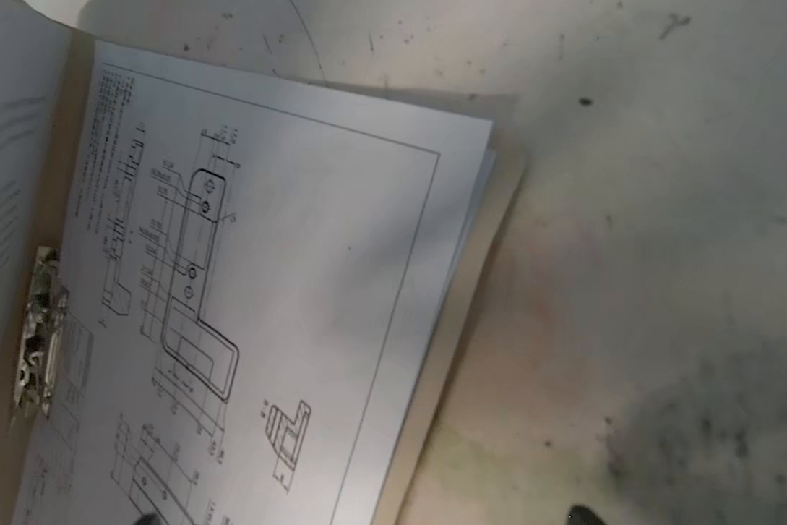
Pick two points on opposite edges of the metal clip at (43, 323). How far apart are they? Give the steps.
True span ≈ 9.1 cm
Opposite edges: (31, 416), (54, 248)
Span in the image = √((54 − 31)² + (416 − 248)²) = 170 px
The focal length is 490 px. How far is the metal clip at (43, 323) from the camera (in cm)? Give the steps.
Depth = focal length × true span ÷ span in the image = 490 × 9.1 ÷ 170 = 26.2 cm
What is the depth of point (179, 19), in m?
0.205
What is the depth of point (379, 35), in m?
0.144
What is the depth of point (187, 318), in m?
0.194
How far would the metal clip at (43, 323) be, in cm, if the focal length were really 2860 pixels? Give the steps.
Depth = focal length × true span ÷ span in the image = 2860 × 9.1 ÷ 170 = 153.1 cm
